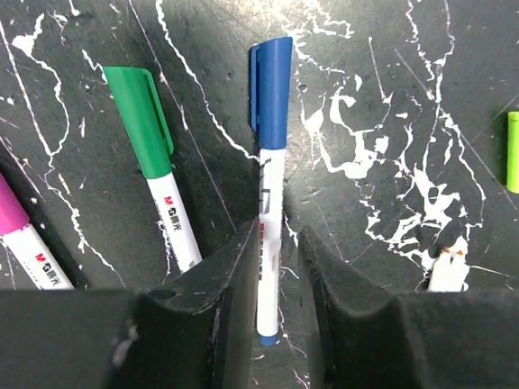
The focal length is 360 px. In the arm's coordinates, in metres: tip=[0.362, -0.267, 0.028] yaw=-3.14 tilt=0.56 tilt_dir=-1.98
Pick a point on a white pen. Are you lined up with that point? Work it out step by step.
White pen: at (21, 238)
Spot straight below the gripper: (276, 226)
Gap right in the image ~ -0.097 m
Gap up in the image ~ 0.005 m (measured in the arm's xy plane; from this camera angle, the point appears below the landing spot)
Image right, in the arm's axes = (cos(yaw), sin(yaw)) = (cos(-3.14), sin(-3.14)) = (-1.000, -0.002)
Image up, in the arm's axes = (-sin(yaw), cos(yaw)) = (0.002, -1.000)
Move = gap right * image right + gap up * image up = -0.097 * (-1.000, -0.002) + 0.005 * (0.002, -1.000) = (0.097, -0.005) m
New position = tip + move = (0.362, -0.267) + (0.097, -0.005) = (0.459, -0.272) m
Length of the move = sqrt(0.097**2 + (-0.005)**2) = 0.097 m
Lined up (within 0.02 m)? 0.097 >= 0.02, so no
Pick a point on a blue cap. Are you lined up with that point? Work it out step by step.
Blue cap: at (271, 56)
Spot straight below the gripper: (276, 226)
Gap right in the image ~ -0.001 m
Gap up in the image ~ 0.069 m
Image right, in the arm's axes = (cos(yaw), sin(yaw)) = (cos(-3.14), sin(-3.14)) = (-1.000, -0.002)
Image up, in the arm's axes = (-sin(yaw), cos(yaw)) = (0.002, -1.000)
Move = gap right * image right + gap up * image up = -0.001 * (-1.000, -0.002) + 0.069 * (0.002, -1.000) = (0.001, -0.069) m
New position = tip + move = (0.362, -0.267) + (0.001, -0.069) = (0.363, -0.336) m
Length of the move = sqrt(0.001**2 + (-0.069)**2) = 0.069 m
Lined up (within 0.02 m)? 0.069 >= 0.02, so no
